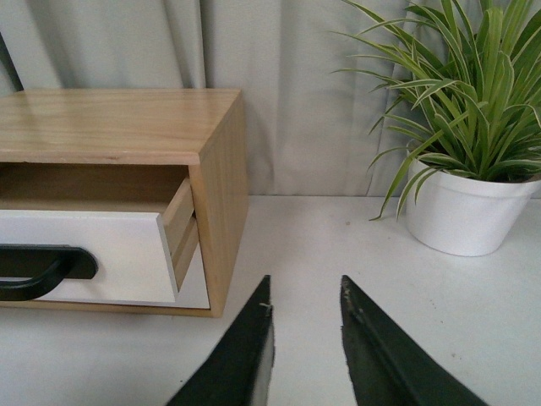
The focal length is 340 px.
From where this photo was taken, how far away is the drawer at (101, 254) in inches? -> ~9.4 in
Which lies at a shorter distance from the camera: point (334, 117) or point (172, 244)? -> point (172, 244)
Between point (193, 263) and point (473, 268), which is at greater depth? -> point (473, 268)
